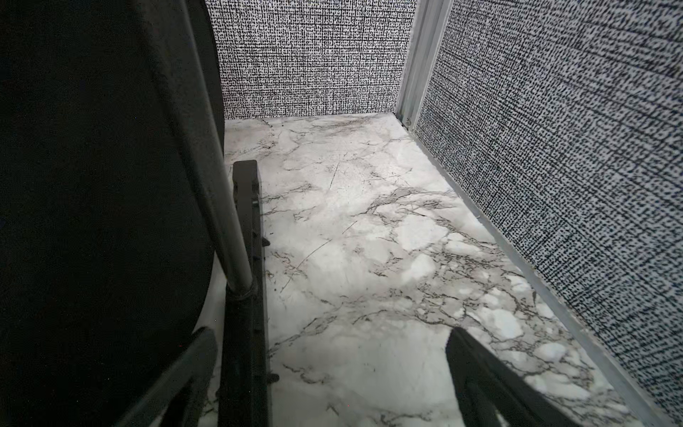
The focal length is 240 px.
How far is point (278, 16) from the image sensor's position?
0.36m

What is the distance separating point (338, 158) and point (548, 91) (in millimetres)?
241

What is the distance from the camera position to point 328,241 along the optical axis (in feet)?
0.78

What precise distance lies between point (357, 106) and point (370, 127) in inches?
3.16

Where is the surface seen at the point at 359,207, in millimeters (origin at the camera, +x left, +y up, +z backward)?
(-29, 1, -273)

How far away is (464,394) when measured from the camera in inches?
3.43

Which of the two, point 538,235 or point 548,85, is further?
point 538,235

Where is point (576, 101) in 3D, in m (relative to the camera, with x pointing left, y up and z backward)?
(-0.233, 0.095, -0.228)

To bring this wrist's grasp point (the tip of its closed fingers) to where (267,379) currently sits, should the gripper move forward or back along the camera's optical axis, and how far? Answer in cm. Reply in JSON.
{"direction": "forward", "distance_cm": 5.5}

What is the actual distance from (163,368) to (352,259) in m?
0.16

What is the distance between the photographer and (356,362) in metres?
0.16

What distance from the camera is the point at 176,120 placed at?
0.280 feet

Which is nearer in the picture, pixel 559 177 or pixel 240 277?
pixel 240 277

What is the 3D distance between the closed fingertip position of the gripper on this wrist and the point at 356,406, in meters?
0.08

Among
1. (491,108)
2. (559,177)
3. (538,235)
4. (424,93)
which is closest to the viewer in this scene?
(559,177)

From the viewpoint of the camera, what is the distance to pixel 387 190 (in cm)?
29.7

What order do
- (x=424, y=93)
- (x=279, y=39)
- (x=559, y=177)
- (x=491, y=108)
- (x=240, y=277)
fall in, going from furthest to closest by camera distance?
(x=424, y=93)
(x=279, y=39)
(x=491, y=108)
(x=559, y=177)
(x=240, y=277)

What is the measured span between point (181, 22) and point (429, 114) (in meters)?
0.45

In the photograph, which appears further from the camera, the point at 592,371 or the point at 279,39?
the point at 279,39

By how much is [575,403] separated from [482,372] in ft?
0.48

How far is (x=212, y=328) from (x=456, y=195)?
284mm

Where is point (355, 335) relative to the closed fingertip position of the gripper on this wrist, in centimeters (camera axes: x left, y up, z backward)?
(-1.6, -3.7, -8.1)

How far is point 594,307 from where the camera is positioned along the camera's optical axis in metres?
0.23

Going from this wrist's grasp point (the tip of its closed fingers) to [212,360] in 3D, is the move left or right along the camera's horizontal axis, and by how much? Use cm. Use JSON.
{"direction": "left", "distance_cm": 4.7}

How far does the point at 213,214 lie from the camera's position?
0.379 ft

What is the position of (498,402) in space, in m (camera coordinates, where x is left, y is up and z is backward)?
(-0.049, -0.054, -0.071)

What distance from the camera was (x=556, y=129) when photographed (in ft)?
0.81
